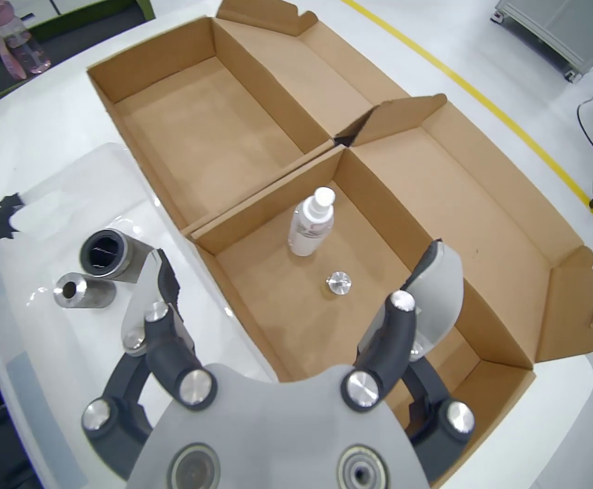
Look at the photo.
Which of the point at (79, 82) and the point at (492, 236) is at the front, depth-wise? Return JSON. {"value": "point at (492, 236)"}
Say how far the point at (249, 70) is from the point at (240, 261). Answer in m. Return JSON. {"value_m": 0.298}
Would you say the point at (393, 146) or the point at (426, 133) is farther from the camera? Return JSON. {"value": "point at (426, 133)"}
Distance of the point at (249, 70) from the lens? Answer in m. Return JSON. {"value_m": 0.326}
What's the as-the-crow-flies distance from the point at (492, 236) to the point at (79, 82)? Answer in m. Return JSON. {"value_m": 0.732}
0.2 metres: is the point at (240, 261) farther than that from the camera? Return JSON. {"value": true}
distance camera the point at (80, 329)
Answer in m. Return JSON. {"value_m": 0.254}
